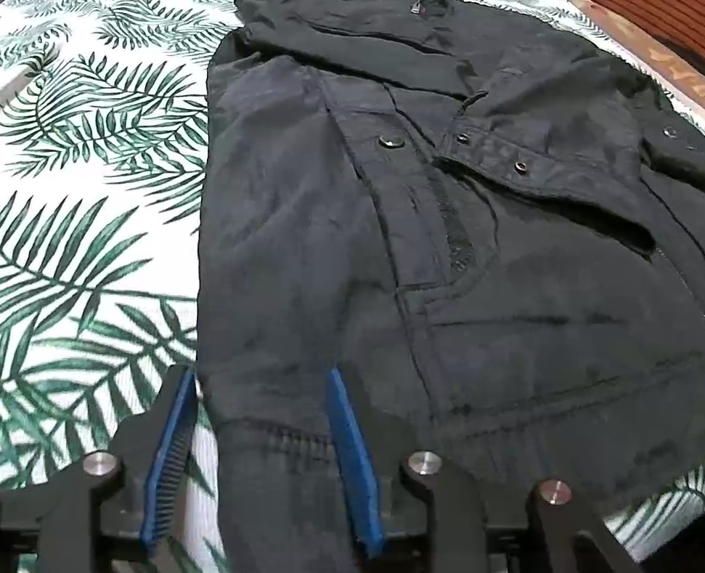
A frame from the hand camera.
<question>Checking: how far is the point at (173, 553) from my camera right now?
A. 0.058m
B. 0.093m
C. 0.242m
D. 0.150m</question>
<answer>B</answer>
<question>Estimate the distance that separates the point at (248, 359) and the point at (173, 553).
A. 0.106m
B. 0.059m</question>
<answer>B</answer>
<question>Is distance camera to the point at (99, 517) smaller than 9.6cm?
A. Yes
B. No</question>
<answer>A</answer>
